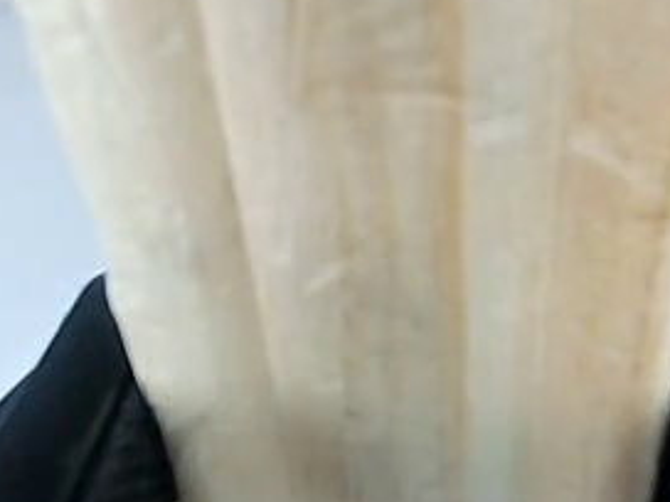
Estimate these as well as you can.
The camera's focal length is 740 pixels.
Can you tell how far the spot at pixel [146, 296] is from the camera?
6.2cm.

the depth at the leg seen at [395, 43]?
5.0cm.

Not the pixel distance, the real one: how far is the leg seen at [395, 43] from the spot at pixel [158, 466]?
4.2cm.

10cm: is the spot at pixel [309, 372] farther than that from the camera?
No.

What's the distance from my viewpoint to the spot at pixel [114, 493]?
6.1cm.

Tell me how far into the scene the spot at pixel [126, 372] sits, measured from the camera.
6.7cm.

If you stretched a string from the spot at pixel [114, 493] straight to the spot at pixel [146, 296], how long would it be?
1.5cm.

